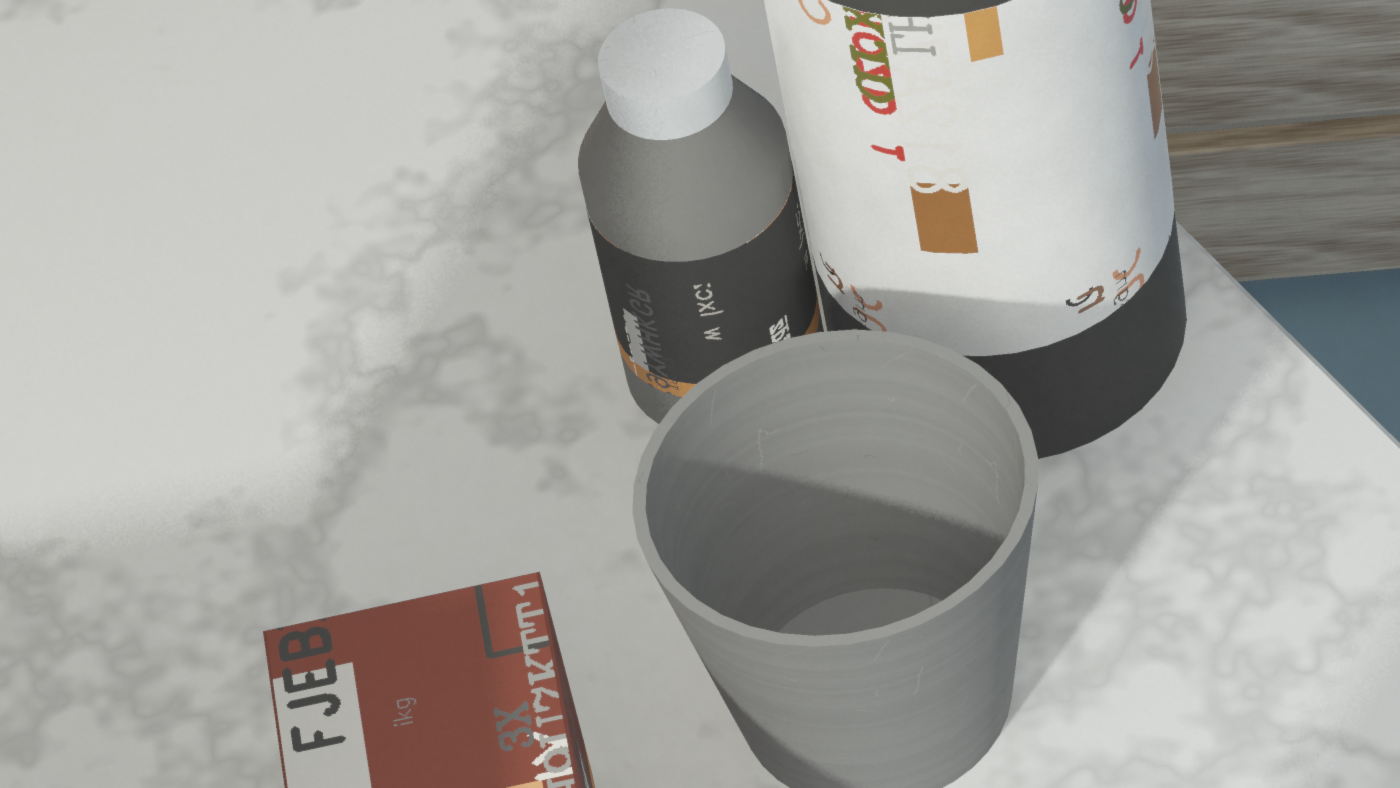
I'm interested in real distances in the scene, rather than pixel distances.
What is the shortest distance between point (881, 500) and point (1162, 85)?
0.936 m

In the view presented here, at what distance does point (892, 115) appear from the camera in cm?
129.6

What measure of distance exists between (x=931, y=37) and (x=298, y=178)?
10.22 inches

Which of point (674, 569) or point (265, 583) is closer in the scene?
point (674, 569)

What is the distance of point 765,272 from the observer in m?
1.365

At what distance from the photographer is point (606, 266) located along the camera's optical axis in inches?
54.05

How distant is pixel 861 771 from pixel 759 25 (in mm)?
260

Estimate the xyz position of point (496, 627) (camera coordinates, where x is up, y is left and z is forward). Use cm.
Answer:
(-5.2, 4.5, 127.3)

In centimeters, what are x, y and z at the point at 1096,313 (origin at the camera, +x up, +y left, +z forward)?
(1.9, -9.4, 135.3)

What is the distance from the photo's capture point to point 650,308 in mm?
1370

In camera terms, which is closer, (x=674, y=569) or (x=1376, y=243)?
(x=674, y=569)

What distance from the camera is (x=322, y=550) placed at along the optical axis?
1.397 m

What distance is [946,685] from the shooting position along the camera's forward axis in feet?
4.215

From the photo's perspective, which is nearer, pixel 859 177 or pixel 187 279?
pixel 859 177

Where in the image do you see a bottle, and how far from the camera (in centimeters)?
(691, 209), 134.3 centimeters

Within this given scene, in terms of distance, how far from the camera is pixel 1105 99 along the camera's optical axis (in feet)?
4.291

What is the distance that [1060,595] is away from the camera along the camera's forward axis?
1.356 metres

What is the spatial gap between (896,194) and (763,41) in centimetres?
17.9
